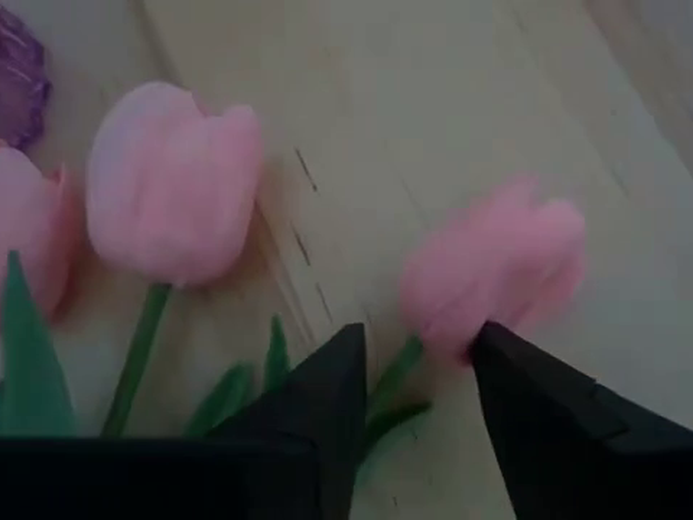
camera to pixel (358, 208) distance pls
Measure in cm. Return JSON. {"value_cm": 12.6}
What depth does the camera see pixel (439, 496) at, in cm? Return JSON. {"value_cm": 11.0}
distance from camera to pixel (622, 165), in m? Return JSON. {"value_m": 0.118}
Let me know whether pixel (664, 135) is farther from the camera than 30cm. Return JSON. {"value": false}
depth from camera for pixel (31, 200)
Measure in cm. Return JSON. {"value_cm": 11.6}
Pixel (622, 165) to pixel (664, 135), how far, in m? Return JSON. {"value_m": 0.014}
